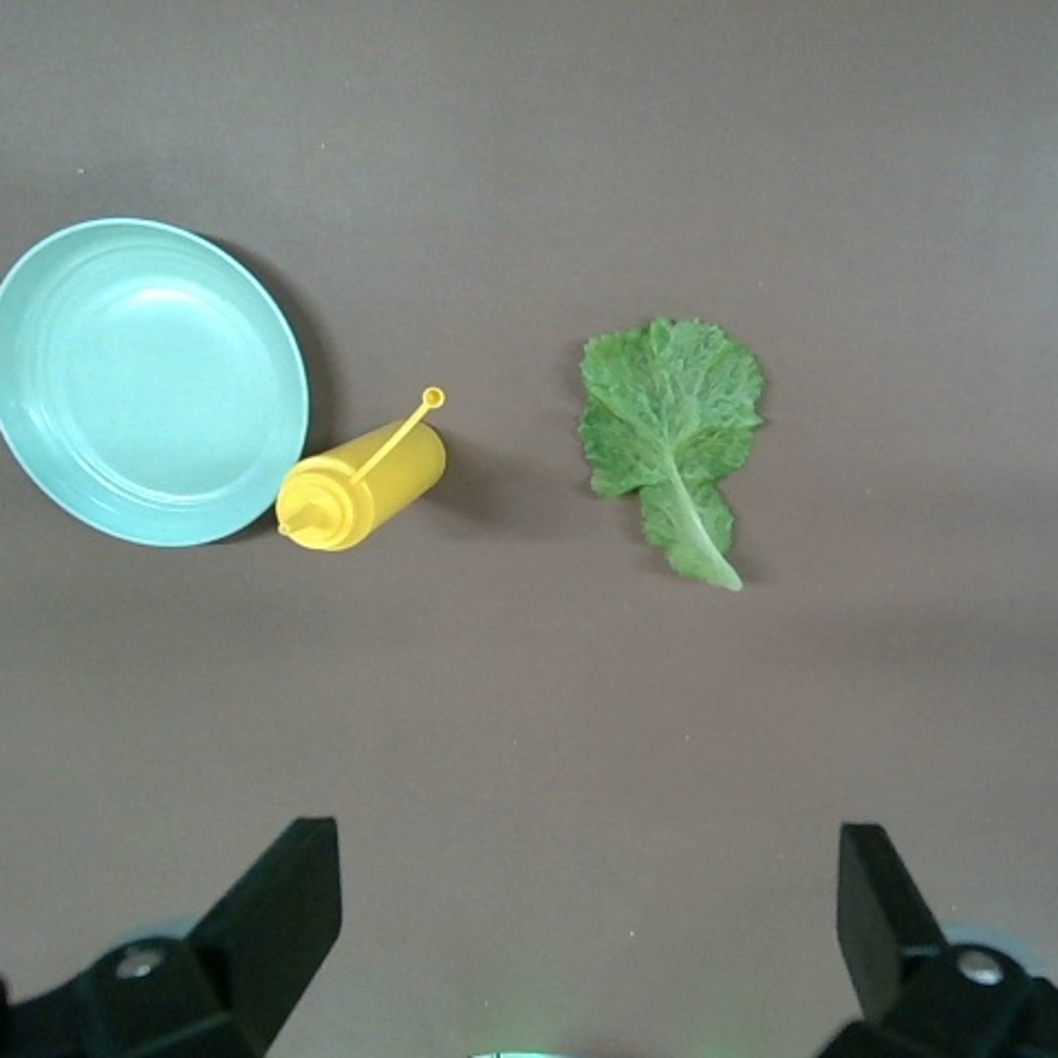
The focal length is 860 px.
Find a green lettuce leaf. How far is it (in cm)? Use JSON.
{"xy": [671, 419], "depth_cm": 51.7}
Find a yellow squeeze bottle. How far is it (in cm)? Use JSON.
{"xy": [347, 490], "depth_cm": 40.3}
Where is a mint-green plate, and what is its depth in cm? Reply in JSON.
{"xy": [146, 373], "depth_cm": 53.2}
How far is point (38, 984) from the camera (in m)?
0.662
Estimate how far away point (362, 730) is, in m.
0.599
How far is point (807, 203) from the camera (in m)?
0.500
